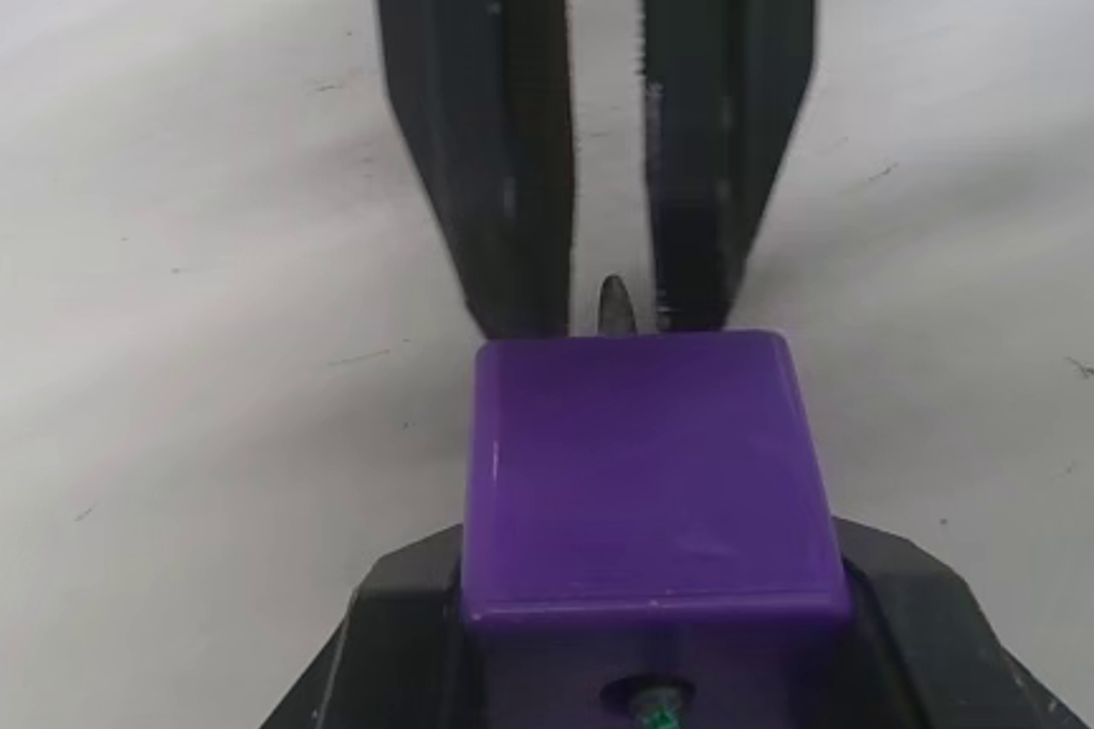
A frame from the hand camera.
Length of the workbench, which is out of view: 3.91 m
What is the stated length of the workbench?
The stated length of the workbench is 3.91 m.
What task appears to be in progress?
Gripping or handling a purple block.
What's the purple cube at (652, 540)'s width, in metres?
0.028 m
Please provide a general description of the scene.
A glossy purple block-like object appears in the lower centre of the view, with dark angular parts on either side of it. Two dark, tapered pieces extend down from the top edge towards it. The background is a pale surface with soft shadows and scattered dark marks.
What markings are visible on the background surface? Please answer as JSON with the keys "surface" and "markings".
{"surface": "pale background", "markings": "scattered small dark specks and thin scratch-like lines"}
